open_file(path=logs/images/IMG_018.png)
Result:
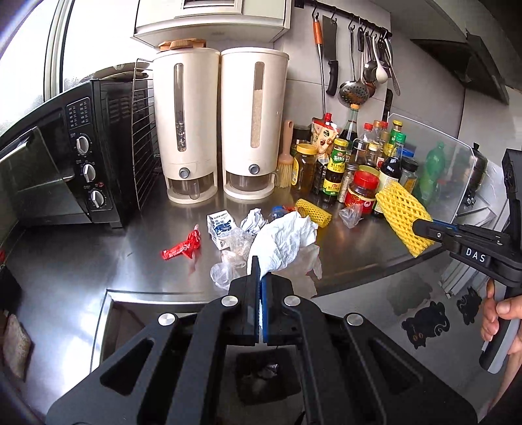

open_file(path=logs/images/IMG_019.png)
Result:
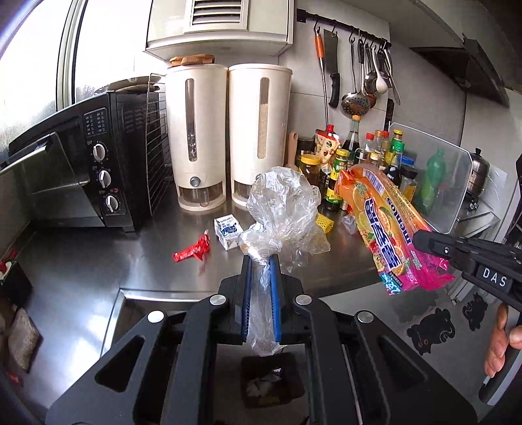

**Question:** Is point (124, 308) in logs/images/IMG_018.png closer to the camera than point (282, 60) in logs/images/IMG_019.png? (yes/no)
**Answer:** Yes.

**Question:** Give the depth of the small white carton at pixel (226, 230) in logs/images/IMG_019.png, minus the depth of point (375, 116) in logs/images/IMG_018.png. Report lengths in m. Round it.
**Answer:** -0.20

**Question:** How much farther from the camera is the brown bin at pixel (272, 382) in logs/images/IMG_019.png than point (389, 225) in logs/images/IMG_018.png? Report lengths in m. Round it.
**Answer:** 0.11

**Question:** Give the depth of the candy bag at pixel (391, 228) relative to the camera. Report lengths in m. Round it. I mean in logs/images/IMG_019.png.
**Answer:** 0.17

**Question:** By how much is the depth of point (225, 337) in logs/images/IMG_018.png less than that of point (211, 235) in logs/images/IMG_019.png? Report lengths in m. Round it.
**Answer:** 0.41

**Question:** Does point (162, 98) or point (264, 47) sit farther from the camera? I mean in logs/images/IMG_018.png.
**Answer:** point (264, 47)

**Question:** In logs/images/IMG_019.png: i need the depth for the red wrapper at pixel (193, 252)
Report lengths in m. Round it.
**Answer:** 0.40

